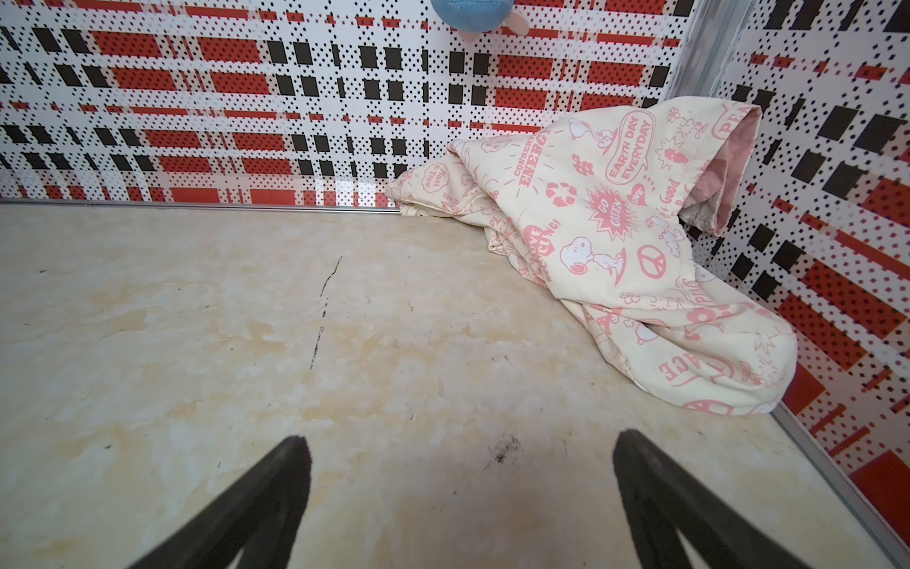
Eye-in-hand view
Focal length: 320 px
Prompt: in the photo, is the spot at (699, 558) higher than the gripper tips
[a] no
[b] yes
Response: a

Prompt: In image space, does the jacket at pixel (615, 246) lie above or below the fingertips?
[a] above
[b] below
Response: a

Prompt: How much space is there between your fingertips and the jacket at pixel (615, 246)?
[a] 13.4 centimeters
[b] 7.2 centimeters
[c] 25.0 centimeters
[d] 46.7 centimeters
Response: c

